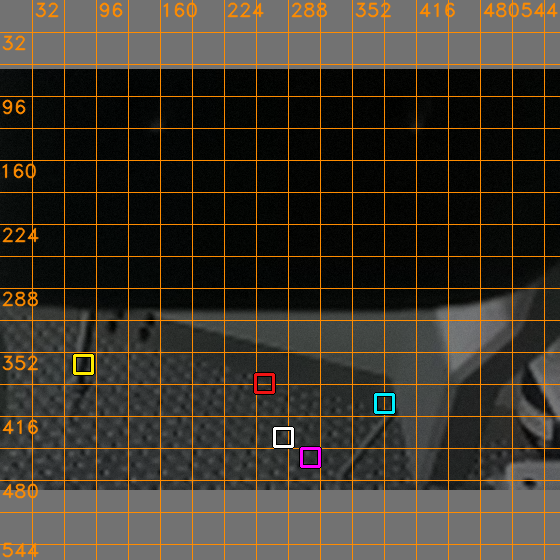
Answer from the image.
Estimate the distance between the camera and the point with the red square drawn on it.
about 1.011 metres
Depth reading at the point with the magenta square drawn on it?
about 0.925 metres
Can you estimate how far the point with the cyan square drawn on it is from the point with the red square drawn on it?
about 0.106 metres
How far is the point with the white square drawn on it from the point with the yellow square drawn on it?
about 0.171 metres
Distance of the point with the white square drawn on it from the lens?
about 0.939 metres
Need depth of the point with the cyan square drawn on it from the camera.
about 1.032 metres
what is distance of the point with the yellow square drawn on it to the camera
about 0.919 metres
